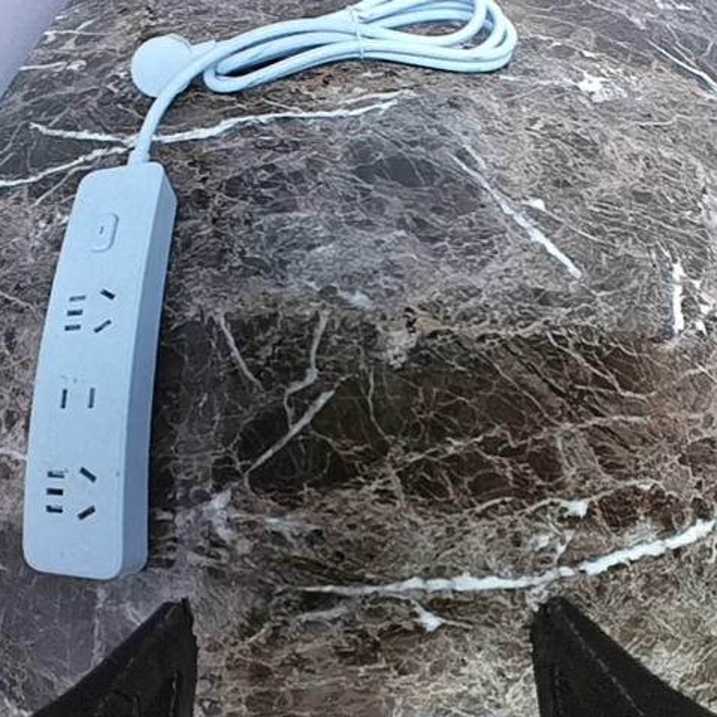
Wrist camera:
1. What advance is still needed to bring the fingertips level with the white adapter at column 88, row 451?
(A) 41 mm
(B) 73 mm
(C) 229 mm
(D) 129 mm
B
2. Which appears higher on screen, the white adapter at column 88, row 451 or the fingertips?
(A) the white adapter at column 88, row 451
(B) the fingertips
A
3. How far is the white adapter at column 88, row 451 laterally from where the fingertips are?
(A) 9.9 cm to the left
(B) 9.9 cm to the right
A
